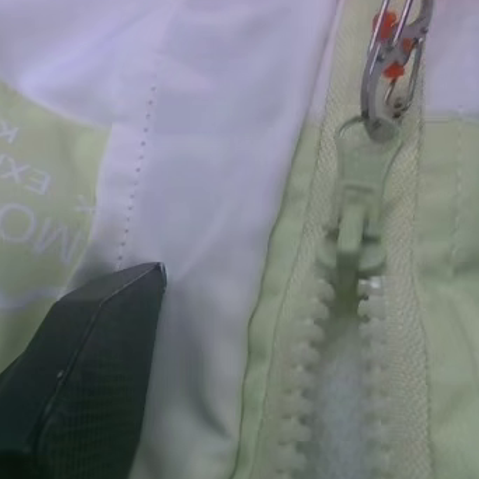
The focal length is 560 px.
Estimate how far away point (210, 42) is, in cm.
11.5
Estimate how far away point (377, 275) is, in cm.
9.1
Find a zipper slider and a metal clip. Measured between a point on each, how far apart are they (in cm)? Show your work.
Zipper slider: pixel (352, 252), depth ≈ 9.0 cm
Metal clip: pixel (383, 109), depth ≈ 10.2 cm
Gap in the image plane ≈ 2.7 cm
Depth gap = 10.2 - 9.0 = 1.2 cm
Total distance = √(gap in the image plane² + depth gap²) = √(2.7² + 1.2²) = 3.0 cm
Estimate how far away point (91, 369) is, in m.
0.071
